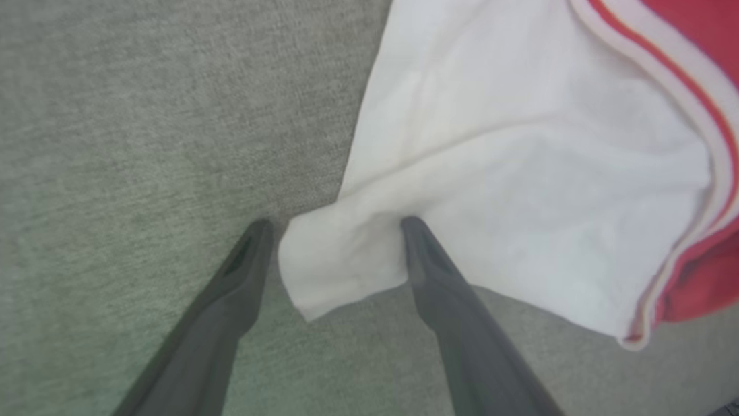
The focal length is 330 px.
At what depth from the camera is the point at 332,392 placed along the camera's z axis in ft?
0.350

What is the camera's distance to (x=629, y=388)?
13.7 cm

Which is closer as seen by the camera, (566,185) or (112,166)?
(112,166)

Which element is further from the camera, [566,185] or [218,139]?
[566,185]

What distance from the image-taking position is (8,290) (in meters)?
0.080

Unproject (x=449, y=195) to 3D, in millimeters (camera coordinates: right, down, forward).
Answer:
(25, -4, 104)

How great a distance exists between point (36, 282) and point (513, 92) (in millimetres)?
150

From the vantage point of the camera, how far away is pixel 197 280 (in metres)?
0.092

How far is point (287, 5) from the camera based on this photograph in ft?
0.291

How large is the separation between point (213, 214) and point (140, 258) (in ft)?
0.077

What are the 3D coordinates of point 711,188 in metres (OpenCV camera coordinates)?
(0.124, -0.007, 0.119)

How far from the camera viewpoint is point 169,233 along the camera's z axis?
8.8 centimetres

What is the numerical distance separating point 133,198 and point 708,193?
0.623 ft

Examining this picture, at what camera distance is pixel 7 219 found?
0.259 ft

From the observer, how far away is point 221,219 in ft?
0.298

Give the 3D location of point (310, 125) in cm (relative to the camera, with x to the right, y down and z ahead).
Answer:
(-1.7, -2.4, 9.3)

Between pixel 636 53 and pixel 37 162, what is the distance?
0.184 meters

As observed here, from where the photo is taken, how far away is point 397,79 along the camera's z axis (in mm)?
96

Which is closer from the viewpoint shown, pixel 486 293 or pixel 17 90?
pixel 17 90

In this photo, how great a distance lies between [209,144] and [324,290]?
0.176 ft

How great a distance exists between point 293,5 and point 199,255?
7.5 centimetres
